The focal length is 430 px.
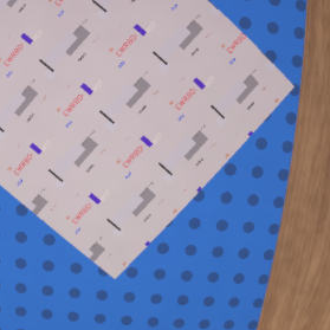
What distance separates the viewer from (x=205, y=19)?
0.312 metres

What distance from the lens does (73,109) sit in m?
0.312

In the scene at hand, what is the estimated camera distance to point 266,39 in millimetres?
321

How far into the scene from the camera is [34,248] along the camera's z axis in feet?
1.074

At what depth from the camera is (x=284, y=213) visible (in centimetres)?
117.0

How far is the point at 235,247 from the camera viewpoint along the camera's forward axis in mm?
347

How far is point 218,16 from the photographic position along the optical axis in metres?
0.313
